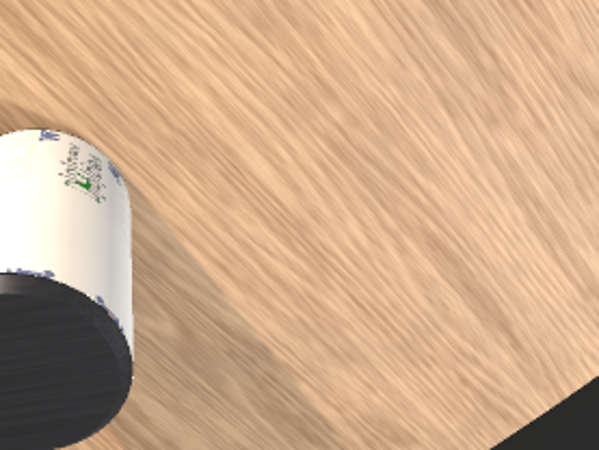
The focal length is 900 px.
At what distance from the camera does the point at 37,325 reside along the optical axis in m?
0.259

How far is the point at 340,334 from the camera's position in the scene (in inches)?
16.61

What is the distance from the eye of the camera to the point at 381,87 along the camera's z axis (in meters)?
0.361

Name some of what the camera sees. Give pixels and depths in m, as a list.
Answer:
- can (27, 297): 0.253 m

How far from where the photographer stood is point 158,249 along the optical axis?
0.382 m

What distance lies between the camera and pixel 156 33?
13.09 inches
